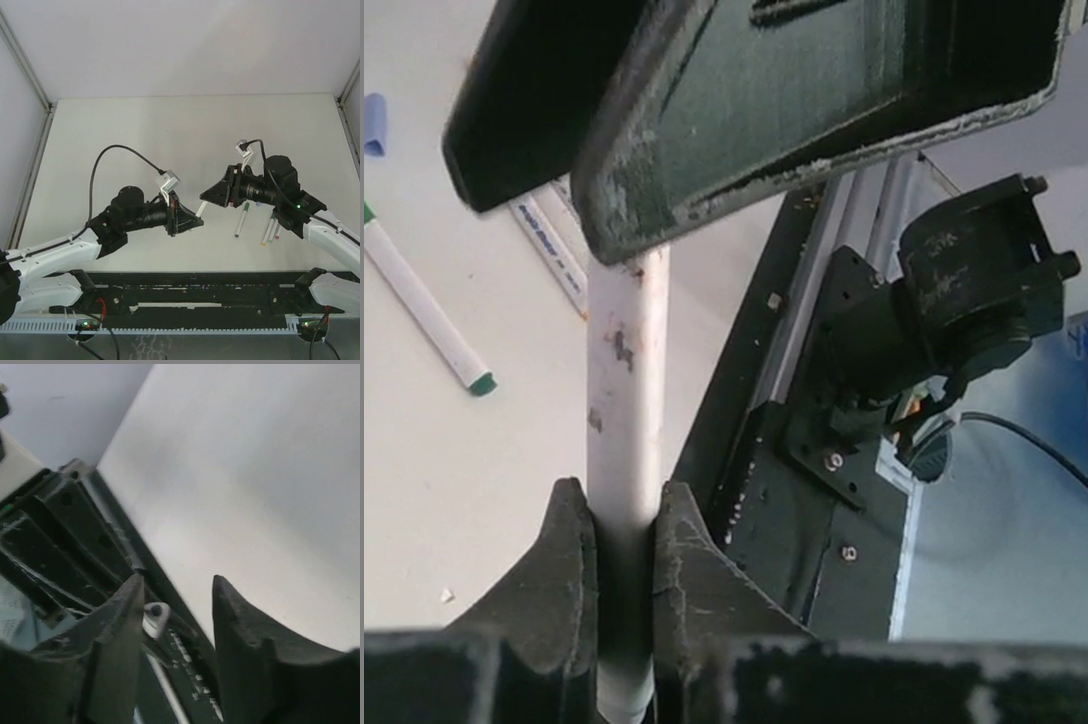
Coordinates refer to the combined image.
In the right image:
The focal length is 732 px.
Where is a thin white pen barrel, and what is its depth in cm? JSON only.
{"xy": [629, 341], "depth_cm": 10.4}
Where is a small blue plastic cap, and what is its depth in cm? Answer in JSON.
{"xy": [371, 124], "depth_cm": 35.1}
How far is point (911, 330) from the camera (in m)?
0.416
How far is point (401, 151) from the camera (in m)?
0.362
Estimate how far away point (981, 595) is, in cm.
47.8
